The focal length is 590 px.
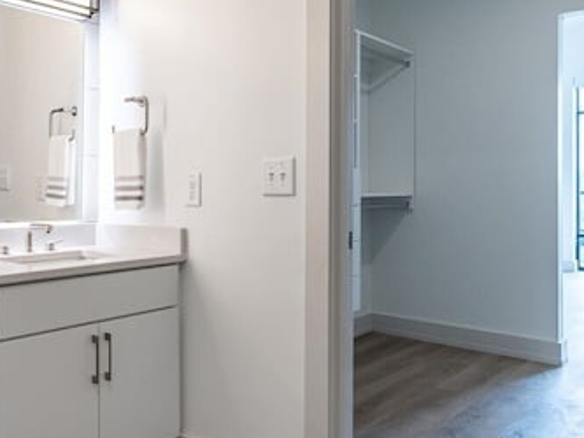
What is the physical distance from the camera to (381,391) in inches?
133

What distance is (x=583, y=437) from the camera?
2876 mm

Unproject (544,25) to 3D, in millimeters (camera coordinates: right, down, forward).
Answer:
(1558, -1224, 3934)

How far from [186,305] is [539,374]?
2.43m

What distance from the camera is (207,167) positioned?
2200 millimetres

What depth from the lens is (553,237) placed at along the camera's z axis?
4001 mm

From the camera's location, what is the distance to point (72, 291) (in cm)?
190

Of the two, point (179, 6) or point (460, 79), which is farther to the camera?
point (460, 79)

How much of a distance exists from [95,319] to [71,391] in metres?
0.24

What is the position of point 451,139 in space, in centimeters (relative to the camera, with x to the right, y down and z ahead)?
(109, -57, 435)

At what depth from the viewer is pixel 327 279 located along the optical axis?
6.25ft

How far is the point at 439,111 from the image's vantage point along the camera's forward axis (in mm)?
4382

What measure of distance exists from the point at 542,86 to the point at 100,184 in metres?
2.87

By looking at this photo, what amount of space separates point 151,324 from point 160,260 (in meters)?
0.24

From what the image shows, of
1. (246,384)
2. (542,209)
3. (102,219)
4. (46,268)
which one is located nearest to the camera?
(46,268)

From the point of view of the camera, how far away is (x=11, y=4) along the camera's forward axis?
2236 millimetres

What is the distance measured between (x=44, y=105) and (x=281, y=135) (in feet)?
3.72

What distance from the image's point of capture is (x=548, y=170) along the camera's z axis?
3993 millimetres

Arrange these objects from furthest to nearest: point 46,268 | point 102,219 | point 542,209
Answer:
point 542,209, point 102,219, point 46,268

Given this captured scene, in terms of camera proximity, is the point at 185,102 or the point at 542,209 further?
the point at 542,209

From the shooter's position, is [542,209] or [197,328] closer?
[197,328]

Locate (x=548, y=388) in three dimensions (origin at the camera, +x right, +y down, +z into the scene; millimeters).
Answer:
(1365, 912, 3539)

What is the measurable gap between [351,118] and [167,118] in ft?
2.54
